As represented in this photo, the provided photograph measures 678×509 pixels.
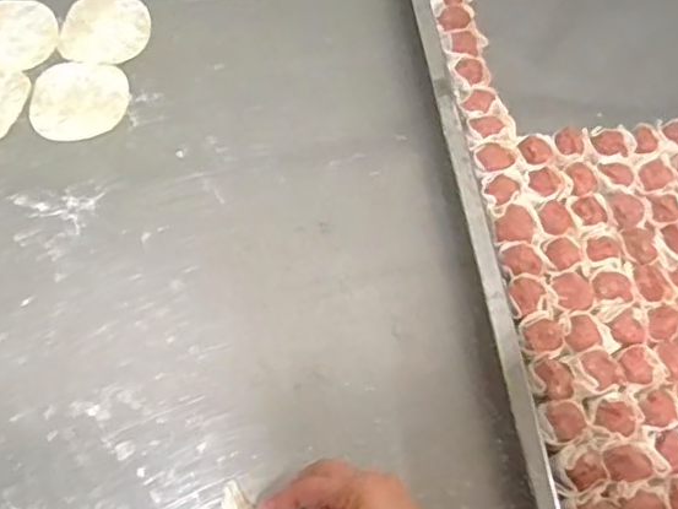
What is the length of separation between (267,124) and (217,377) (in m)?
0.226

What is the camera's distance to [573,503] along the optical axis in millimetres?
458

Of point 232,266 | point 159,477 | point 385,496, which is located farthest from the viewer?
point 232,266

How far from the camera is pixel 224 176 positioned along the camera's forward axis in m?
0.589

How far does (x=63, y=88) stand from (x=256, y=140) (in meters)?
0.173

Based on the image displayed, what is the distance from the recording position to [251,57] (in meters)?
0.656

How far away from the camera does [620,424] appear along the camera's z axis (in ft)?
1.572

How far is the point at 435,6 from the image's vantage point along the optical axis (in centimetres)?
62.8

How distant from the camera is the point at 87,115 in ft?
1.974

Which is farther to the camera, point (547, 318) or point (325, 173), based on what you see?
point (325, 173)

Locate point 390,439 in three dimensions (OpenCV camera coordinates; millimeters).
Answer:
(36, 128, 505)

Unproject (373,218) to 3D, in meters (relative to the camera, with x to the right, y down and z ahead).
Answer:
(0.027, -0.028, 0.575)

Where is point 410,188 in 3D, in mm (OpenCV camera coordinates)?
(58, -54, 589)

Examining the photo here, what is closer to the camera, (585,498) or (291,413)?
(585,498)

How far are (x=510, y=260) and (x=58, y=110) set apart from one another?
1.281 feet

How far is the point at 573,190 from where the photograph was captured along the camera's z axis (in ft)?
1.816

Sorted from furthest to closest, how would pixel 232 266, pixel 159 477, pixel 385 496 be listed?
pixel 232 266 > pixel 159 477 > pixel 385 496

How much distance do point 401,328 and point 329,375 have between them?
6.7 centimetres

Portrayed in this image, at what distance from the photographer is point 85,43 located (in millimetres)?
632

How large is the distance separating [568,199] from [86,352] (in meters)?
0.375

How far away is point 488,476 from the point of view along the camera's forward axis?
50.4 cm

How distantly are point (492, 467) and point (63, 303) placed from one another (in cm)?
33.3

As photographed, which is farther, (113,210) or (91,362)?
(113,210)
